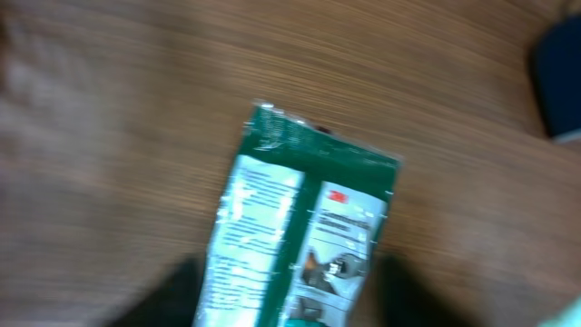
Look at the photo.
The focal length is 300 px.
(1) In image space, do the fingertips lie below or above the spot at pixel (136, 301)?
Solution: above
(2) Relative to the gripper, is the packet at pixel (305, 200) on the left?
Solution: no
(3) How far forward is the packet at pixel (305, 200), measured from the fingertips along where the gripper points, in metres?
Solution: 0.127
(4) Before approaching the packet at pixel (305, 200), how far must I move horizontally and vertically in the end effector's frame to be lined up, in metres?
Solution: right: 0.012, then down: 0.057
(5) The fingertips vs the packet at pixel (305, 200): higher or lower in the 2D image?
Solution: lower
